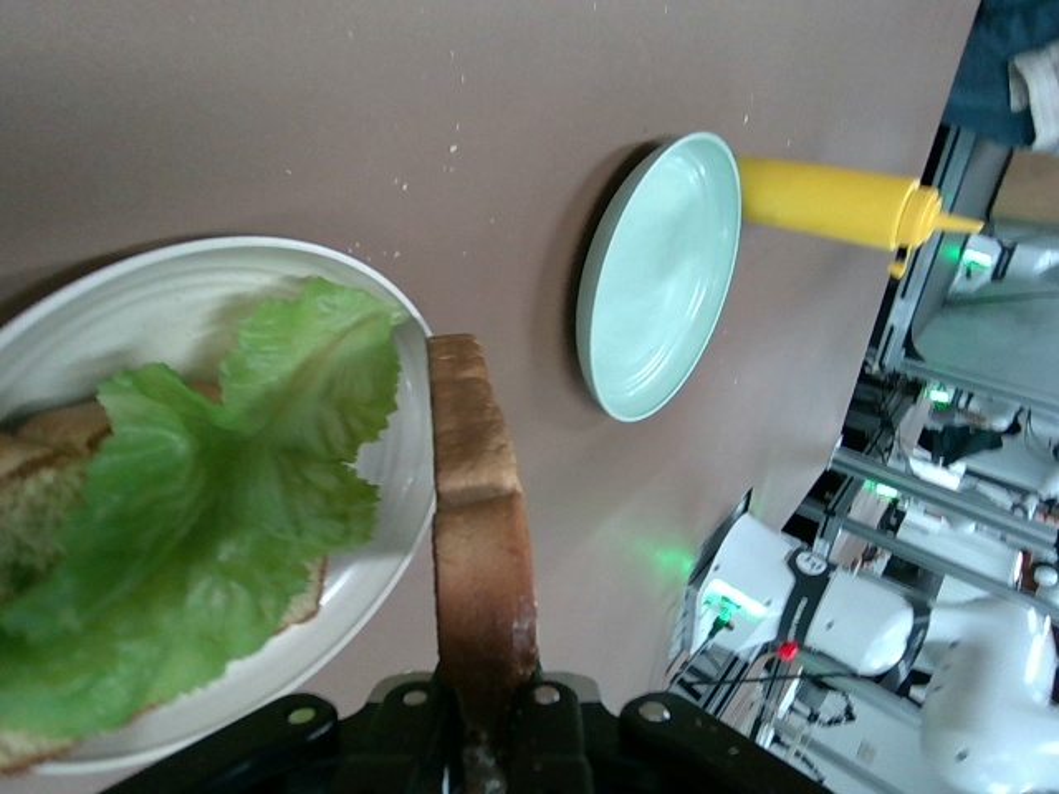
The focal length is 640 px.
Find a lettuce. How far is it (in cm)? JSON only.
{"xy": [199, 497], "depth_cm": 20.1}
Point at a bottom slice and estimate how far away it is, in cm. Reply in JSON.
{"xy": [43, 455], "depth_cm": 17.5}
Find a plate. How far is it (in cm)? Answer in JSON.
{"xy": [199, 273], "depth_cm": 21.1}
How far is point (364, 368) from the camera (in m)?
0.238
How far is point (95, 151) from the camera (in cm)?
18.6
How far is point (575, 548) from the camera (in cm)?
53.8
